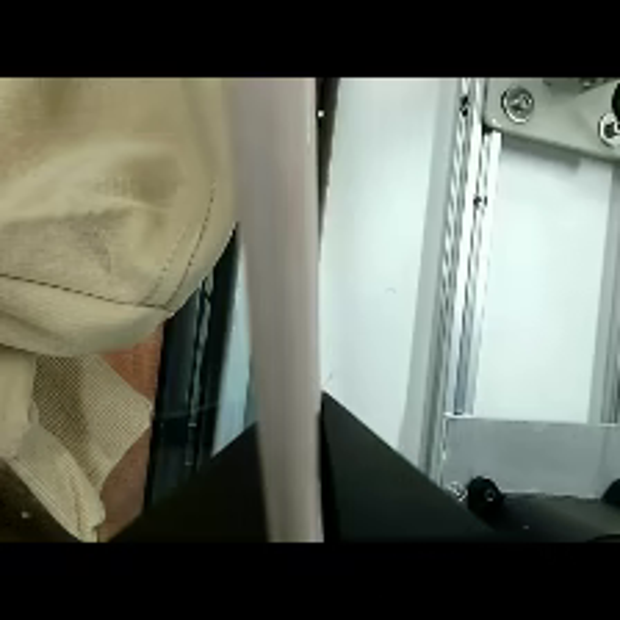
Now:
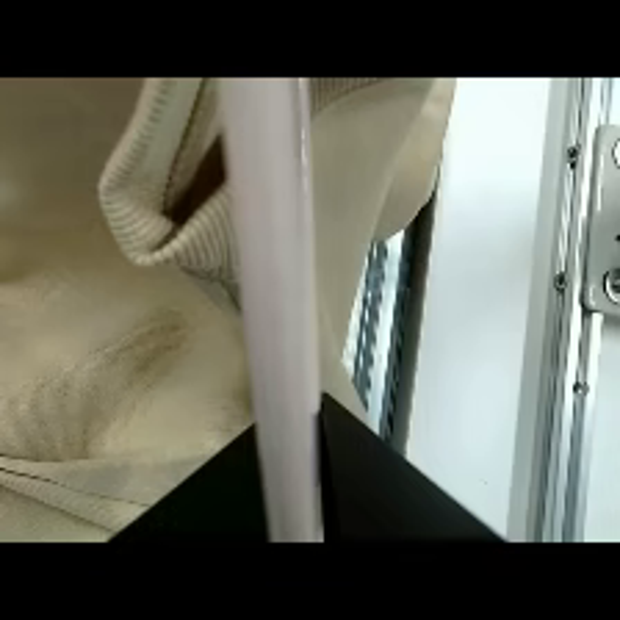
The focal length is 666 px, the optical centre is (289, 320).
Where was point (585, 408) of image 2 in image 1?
[484, 218]
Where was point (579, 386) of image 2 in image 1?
[479, 199]
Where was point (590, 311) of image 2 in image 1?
[490, 128]
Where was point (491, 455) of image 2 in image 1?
[399, 261]
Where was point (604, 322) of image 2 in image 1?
[502, 139]
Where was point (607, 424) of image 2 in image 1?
[504, 235]
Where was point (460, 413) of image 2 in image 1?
[371, 222]
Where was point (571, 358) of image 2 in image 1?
[472, 172]
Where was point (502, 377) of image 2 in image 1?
[409, 190]
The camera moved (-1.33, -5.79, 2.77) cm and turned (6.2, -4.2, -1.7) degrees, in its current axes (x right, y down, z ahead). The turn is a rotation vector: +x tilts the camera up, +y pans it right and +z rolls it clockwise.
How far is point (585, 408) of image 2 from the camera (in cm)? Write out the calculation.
Match in image 1: (484, 218)
Lens distortion: small
With the camera's turn undone = (484, 218) rotated by (-6.2, 4.2, 1.7) degrees = (538, 296)
Disparity in y = 296 - 408 = -112 px
Pixels from centre = 296 - 320 = -24 px
Depth = (focal length × move down - pixels from centre × move ahead) / disparity = (666 × (-5.79) - (-24) × 2.77) / (-112) = (-3856.14 - (-66.48)) / (-112) = -3789.66 / (-112) = 33.8 cm
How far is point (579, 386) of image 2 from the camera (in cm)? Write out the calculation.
Match in image 1: (479, 199)
Lens distortion: small
With the camera's turn undone = (479, 199) rotated by (-6.2, 4.2, 1.7) degrees = (533, 277)
Disparity in y = 277 - 386 = -109 px
Pixels from centre = 277 - 320 = -43 px
Depth = (focal length × move down - pixels from centre × move ahead) / disparity = (666 × (-5.79) - (-43) × 2.77) / (-109) = (-3856.14 - (-119.11)) / (-109) = -3737.03 / (-109) = 34.3 cm
